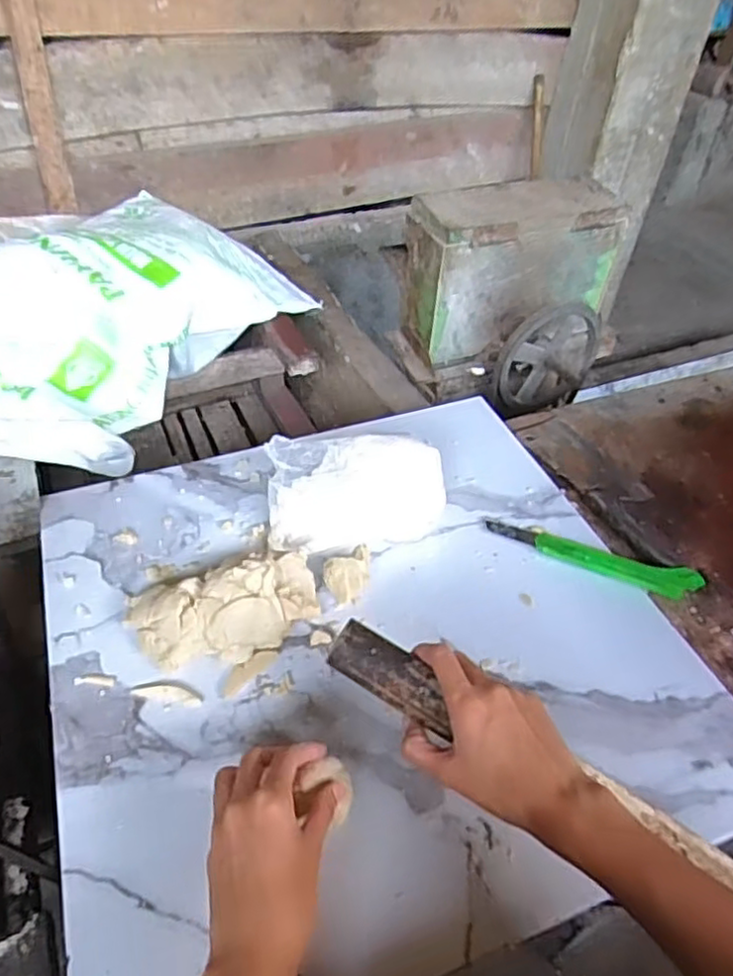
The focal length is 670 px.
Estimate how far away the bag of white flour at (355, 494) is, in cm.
62.0
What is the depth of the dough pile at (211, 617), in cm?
54.0
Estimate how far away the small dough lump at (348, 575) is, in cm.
58.6
